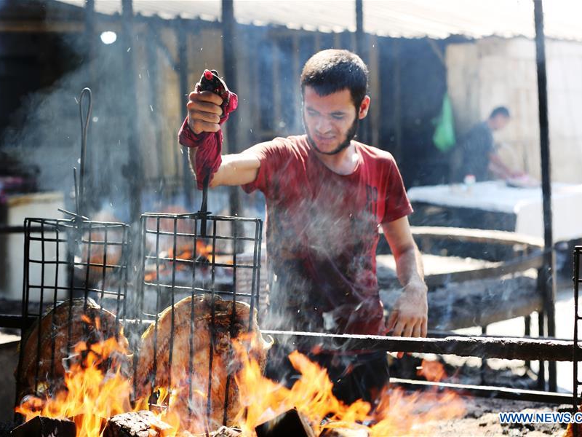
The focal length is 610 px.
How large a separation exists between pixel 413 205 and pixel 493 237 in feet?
14.1

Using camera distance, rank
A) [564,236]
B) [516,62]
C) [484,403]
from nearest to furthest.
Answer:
1. [484,403]
2. [564,236]
3. [516,62]

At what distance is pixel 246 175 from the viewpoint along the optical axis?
3.70m

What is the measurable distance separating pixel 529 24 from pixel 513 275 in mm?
6441

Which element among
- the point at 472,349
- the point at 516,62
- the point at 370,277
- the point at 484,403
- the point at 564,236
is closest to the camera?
the point at 472,349

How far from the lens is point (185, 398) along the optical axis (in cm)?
291

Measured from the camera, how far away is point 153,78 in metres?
10.1

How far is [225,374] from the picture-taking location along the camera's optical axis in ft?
9.56

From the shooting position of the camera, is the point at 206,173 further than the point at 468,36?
No

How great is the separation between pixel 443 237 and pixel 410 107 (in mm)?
5857

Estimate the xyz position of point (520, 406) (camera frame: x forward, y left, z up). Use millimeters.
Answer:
(5063, -1898, -1555)

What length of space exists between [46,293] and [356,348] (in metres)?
6.19

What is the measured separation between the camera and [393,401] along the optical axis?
4.30 metres

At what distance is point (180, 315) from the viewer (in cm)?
296

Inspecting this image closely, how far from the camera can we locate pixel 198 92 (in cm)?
273

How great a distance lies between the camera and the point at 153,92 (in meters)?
10.2

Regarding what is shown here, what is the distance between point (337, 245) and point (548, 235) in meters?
3.18

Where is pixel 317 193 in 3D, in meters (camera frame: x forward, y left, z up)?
(3.83, -0.17, 0.16)

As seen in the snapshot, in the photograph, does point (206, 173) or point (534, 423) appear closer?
point (206, 173)

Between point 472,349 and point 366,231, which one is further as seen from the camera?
point 366,231

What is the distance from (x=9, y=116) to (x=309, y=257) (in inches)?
366

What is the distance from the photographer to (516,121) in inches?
527

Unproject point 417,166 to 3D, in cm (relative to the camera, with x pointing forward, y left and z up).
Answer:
(1260, -260, 107)
